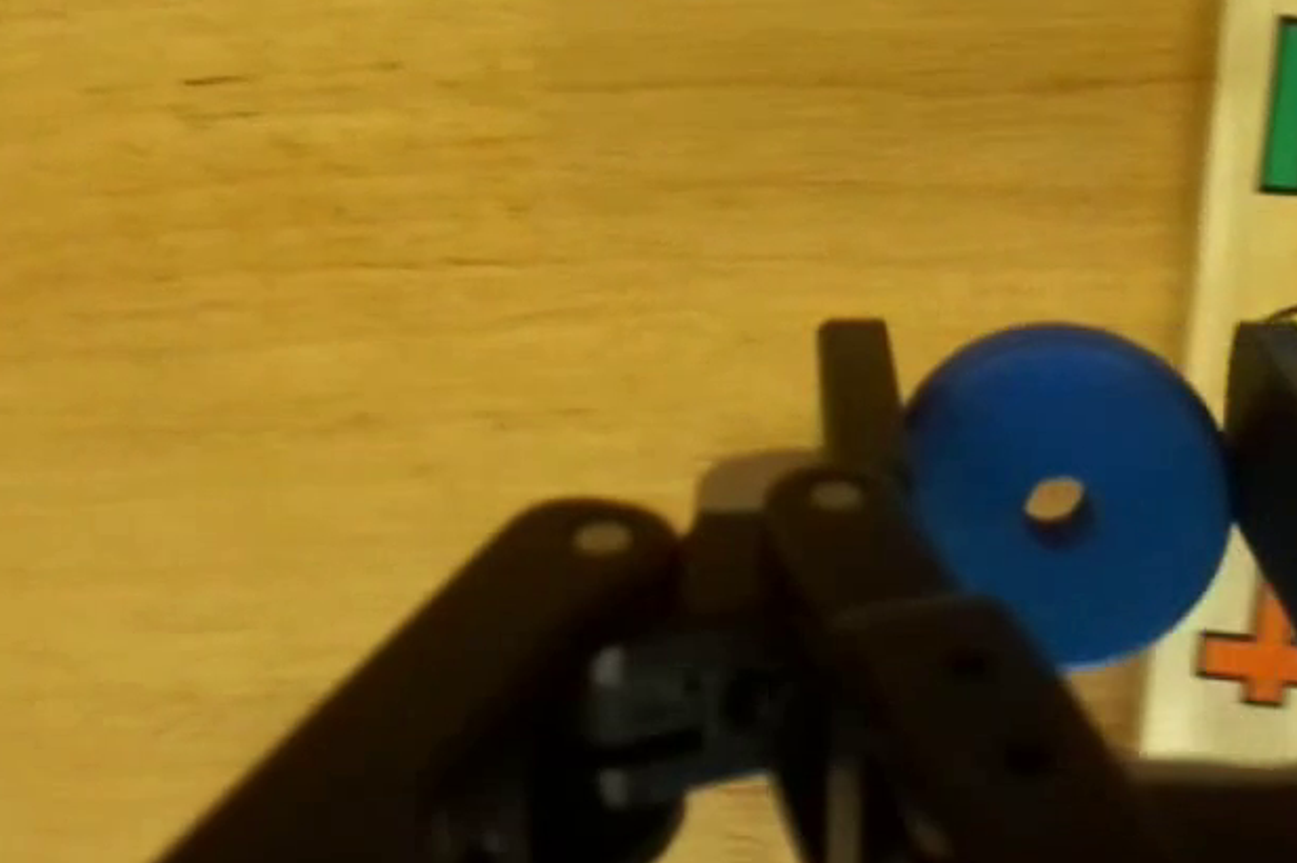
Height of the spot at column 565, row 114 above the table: 0 cm
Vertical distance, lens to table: 26 cm
